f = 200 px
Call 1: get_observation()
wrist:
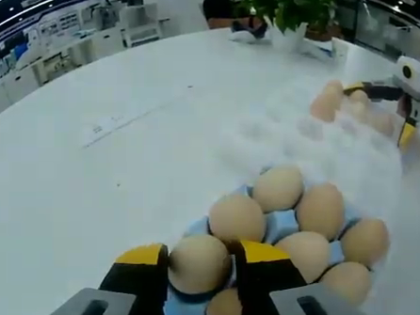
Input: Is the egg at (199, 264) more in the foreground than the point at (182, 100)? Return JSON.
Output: {"answer": true}
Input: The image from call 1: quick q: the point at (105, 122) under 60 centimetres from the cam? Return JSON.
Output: {"answer": true}
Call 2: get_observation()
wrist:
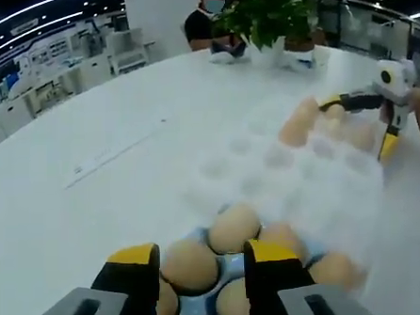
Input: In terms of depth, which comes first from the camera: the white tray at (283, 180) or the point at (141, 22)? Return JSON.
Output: {"answer": "white tray at (283, 180)"}
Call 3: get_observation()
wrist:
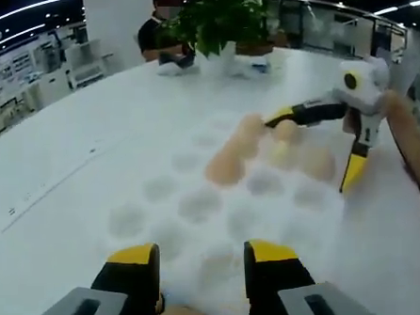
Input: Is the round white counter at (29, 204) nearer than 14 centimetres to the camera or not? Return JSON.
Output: {"answer": false}
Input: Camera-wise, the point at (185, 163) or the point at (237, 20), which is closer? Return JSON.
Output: {"answer": "point at (185, 163)"}
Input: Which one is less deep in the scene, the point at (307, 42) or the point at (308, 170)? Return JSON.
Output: {"answer": "point at (308, 170)"}
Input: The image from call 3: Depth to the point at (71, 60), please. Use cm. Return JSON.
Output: {"answer_cm": 191.2}
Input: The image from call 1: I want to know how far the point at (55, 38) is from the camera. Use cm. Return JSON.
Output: {"answer_cm": 185.0}
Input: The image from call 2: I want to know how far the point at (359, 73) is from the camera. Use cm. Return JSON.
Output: {"answer_cm": 68.4}
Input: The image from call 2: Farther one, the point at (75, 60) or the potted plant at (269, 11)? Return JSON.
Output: {"answer": "point at (75, 60)"}
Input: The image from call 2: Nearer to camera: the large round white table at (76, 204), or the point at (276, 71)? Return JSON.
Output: {"answer": "large round white table at (76, 204)"}
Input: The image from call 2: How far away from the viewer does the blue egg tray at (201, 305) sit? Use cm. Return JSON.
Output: {"answer_cm": 11.2}
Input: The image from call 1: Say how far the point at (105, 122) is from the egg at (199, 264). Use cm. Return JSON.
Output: {"answer_cm": 31.0}
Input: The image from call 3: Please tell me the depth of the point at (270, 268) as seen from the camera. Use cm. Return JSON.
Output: {"answer_cm": 7.7}
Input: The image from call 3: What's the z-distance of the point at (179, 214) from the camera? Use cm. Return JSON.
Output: {"answer_cm": 18.4}
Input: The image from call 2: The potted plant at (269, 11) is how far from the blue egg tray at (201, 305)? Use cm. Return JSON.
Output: {"answer_cm": 72.6}
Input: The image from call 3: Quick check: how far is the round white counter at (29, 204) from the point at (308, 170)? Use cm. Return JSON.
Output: {"answer_cm": 41.8}
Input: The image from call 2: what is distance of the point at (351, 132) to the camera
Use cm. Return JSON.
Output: {"answer_cm": 26.8}
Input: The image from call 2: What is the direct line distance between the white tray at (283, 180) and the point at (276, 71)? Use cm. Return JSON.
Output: {"answer_cm": 57.1}
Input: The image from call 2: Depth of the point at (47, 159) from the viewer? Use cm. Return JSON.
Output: {"answer_cm": 33.9}
